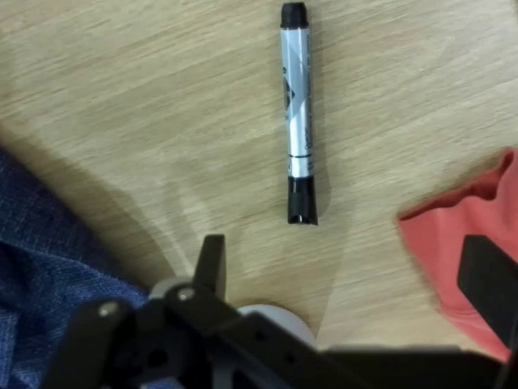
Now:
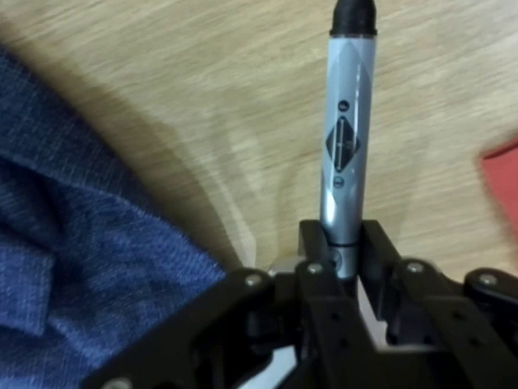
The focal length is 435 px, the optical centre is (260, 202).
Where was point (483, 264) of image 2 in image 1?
[406, 307]
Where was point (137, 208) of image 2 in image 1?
[96, 271]
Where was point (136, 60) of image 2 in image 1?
[95, 138]
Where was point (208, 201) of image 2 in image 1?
[163, 257]
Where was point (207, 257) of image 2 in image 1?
hidden
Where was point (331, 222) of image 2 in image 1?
moved
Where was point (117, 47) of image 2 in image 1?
[77, 127]
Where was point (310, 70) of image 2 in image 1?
[249, 147]
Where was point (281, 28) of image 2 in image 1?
[223, 113]
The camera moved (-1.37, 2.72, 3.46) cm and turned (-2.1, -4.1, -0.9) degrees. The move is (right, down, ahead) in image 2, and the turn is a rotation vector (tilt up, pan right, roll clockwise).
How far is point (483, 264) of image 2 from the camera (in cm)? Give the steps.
Same point in image 1: (406, 307)
Lens distortion: small
Without the rotation = (406, 307) rotated by (2.1, 4.1, 0.9) degrees = (439, 295)
Shift in x = 439 - 483 = -44 px
Pixels from centre = 439 - 260 = 179 px
Depth = (focal length × move right - pixels from centre × move ahead) / shift = (435 × (-1.37) - 179 × 3.46) / (-44) = (-595.95 - 619.34) / (-44) = -1215.29 / (-44) = 27.6 cm
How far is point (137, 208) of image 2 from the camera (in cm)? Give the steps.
Same point in image 1: (96, 271)
Lens distortion: small
Without the rotation = (96, 271) rotated by (2.1, 4.1, 0.9) degrees = (130, 251)
Shift in y = 251 - 208 = 43 px
Pixels from centre = 251 - 202 = 49 px
Depth = (focal length × move down - pixels from centre × move ahead) / shift = (435 × 2.72 - 49 × 3.46) / 43 = (1183.2 - 169.54) / 43 = 1013.66 / 43 = 23.6 cm
